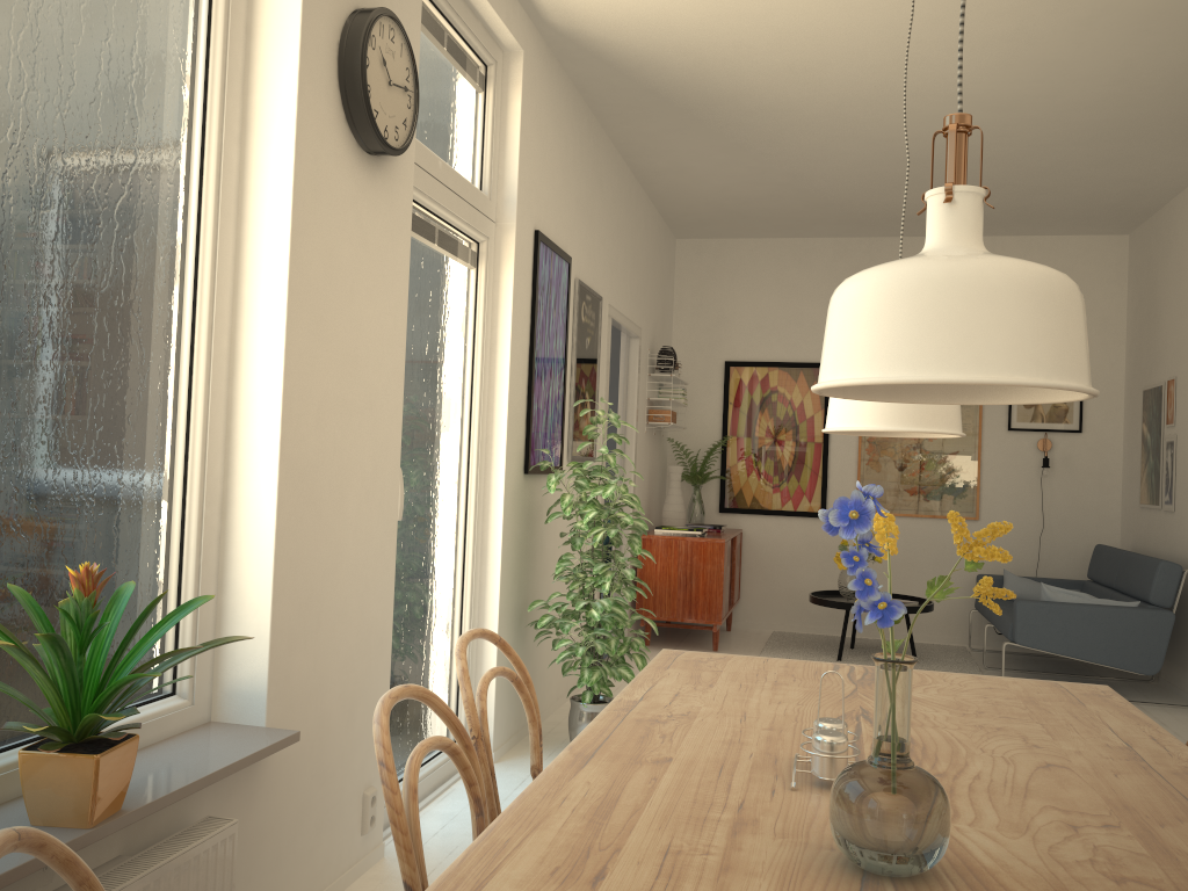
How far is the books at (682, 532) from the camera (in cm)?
660.5
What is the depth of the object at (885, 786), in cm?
104.5
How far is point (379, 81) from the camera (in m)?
2.672
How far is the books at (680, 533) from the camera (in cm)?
660.3
